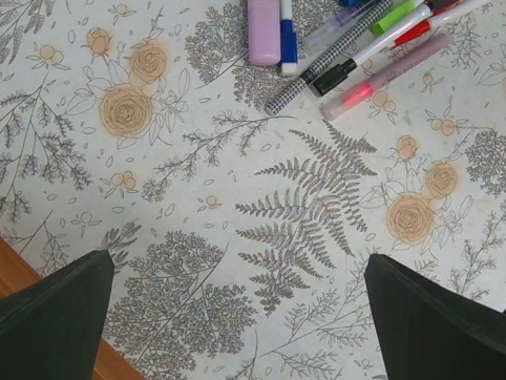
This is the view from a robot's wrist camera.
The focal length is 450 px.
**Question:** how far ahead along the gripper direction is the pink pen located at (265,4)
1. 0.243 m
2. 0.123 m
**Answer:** 1

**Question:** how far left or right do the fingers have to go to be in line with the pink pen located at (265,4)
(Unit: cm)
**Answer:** Right: 1.5 cm.

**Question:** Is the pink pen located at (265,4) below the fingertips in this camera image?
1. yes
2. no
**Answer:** 2

